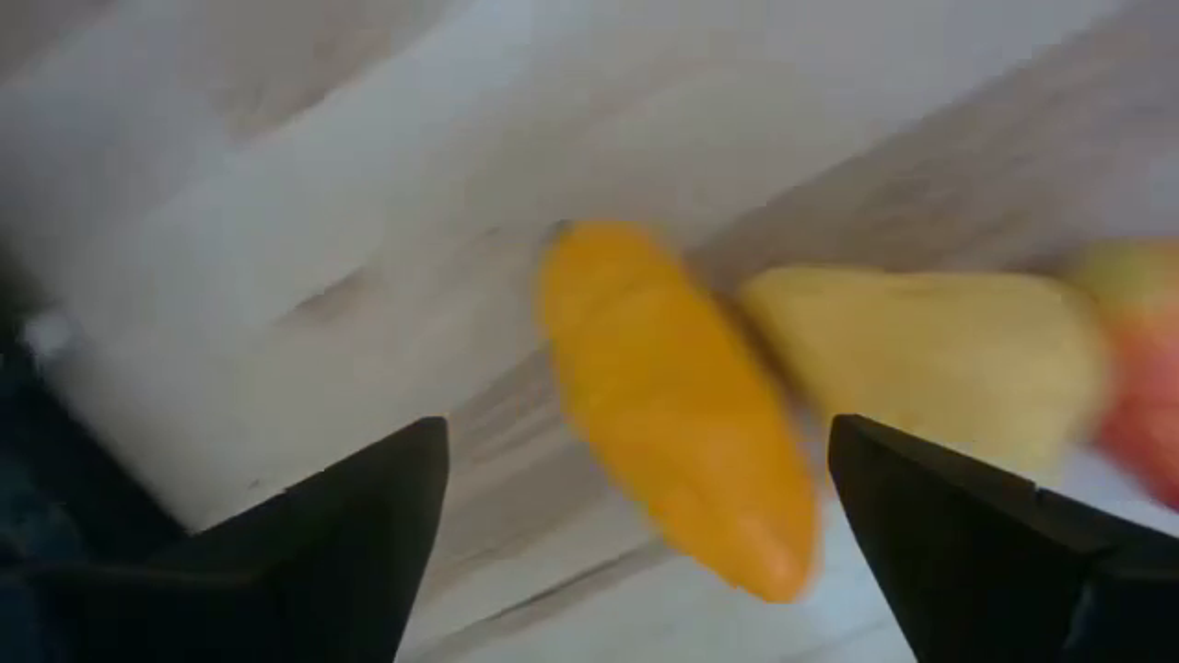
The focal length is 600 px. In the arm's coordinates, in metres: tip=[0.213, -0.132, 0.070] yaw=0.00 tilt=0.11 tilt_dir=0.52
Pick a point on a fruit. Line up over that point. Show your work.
Fruit: pixel (669, 398)
Spot straight below the gripper: (624, 379)
Gap right in the image ≈ 0.010 m
Gap up in the image ≈ -0.005 m
Image right, in the arm's axes = (cos(yaw), sin(yaw)) = (cos(0.00), sin(0.00)) = (1.000, 0.000)
Image up, in the arm's axes = (-sin(yaw), cos(yaw)) = (0.000, 1.000)
Move = gap right × image right + gap up × image up = 0.010 × (1.000, 0.000) + (-0.005) × (0.000, 1.000) = (0.010, -0.005) m
Goal = tip + move = (0.213, -0.132) + (0.010, -0.005) = (0.223, -0.137) m
Length of the move = √(0.010² + (-0.005)²) = 0.011 m
Lined up before the move (within 0.02 m)? 0.011 < 0.02, so yes
